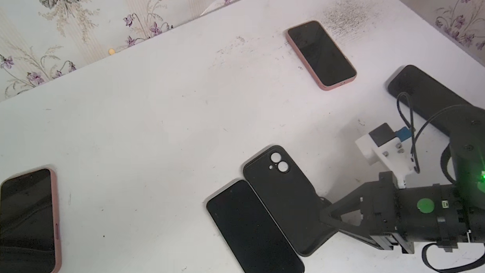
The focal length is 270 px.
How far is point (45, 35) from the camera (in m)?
0.457
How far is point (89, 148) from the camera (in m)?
0.424
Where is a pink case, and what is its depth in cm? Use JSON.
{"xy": [53, 178], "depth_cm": 39.5}
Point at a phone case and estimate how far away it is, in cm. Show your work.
Location: (292, 202)
Endpoints: (260, 154), (321, 243)
Apparent span = √((321 - 260)² + (243 - 154)²) = 108 px
Real span ≈ 14.9 cm
Distance from the camera = focal length × real span / apparent span = 270 × 14.9 / 108 = 37.2 cm
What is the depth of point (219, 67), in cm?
49.5
